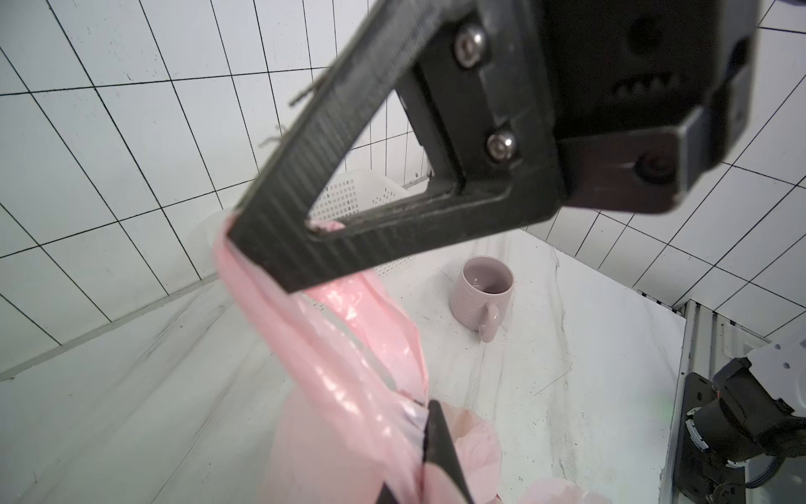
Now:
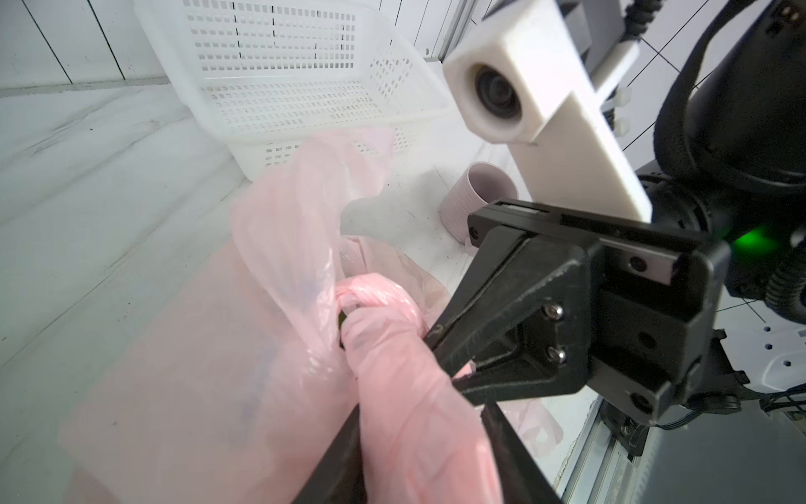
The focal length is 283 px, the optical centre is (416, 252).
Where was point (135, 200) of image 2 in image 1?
[211, 373]
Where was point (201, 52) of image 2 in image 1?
hidden
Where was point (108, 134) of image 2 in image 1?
[192, 326]
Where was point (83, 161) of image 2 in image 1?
[177, 353]
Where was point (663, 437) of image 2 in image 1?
[770, 499]
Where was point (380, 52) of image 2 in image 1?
[375, 195]
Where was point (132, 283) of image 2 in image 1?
[211, 445]
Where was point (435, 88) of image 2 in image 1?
hidden
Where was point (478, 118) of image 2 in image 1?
moved
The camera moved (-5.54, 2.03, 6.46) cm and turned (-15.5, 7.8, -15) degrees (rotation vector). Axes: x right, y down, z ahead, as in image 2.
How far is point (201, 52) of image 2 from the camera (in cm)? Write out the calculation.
In image 1: hidden, so can't triangulate
Estimated depth ≈ 39.2 cm
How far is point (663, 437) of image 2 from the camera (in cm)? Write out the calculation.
In image 1: (770, 499)
Lens distortion: small, but non-square pixels can throw off triangulation
Estimated depth ≈ 42.6 cm
